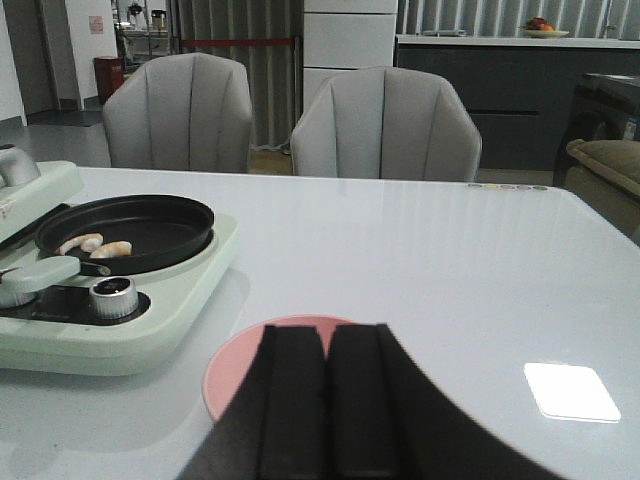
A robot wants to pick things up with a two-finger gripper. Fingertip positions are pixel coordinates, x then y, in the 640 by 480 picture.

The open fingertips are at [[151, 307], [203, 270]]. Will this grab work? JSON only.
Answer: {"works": false, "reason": "misses"}

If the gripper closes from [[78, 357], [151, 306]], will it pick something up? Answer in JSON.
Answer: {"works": false, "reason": "misses"}

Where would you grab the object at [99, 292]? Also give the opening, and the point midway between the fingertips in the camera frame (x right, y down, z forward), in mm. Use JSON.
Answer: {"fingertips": [[75, 310], [151, 297]], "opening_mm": 55, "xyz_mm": [-157, 58, 384]}

